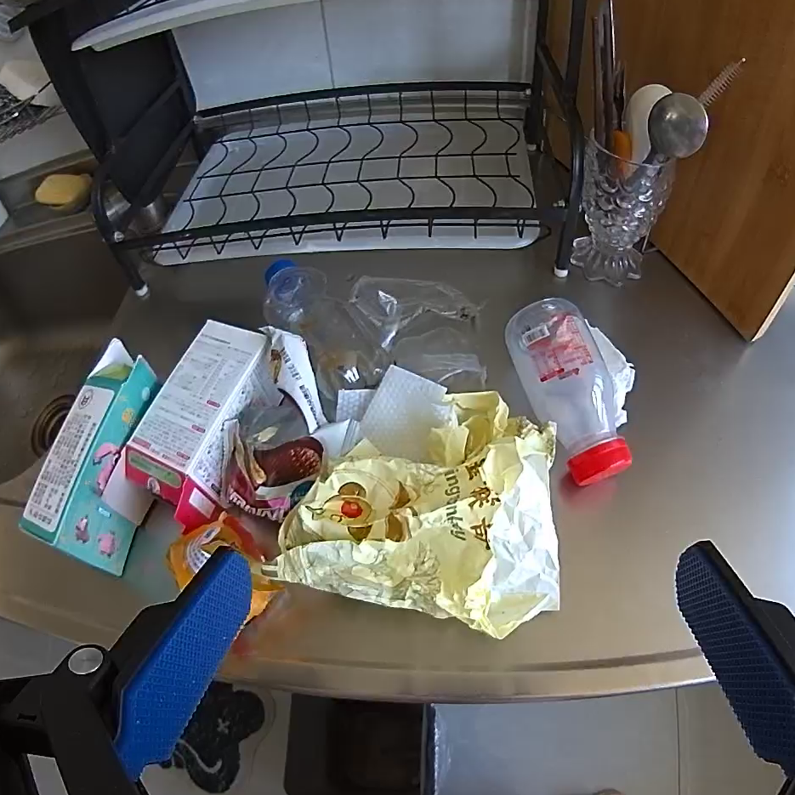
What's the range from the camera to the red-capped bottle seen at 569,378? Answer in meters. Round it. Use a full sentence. In camera coordinates, the red-capped bottle seen at 569,378 has a depth of 0.32 meters.
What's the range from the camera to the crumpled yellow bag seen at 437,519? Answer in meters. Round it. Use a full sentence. In camera coordinates, the crumpled yellow bag seen at 437,519 has a depth of 0.25 meters.
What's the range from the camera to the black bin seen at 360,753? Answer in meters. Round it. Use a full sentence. In camera coordinates, the black bin seen at 360,753 has a depth of 0.74 meters.
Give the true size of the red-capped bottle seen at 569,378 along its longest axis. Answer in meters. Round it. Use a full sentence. At its longest, the red-capped bottle seen at 569,378 measures roughly 0.12 meters.
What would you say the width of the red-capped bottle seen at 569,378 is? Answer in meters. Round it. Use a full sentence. Edge to edge, the red-capped bottle seen at 569,378 spans 0.05 meters.
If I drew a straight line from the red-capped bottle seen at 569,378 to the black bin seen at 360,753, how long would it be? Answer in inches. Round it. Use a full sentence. The distance from the red-capped bottle seen at 569,378 to the black bin seen at 360,753 is 31 inches.
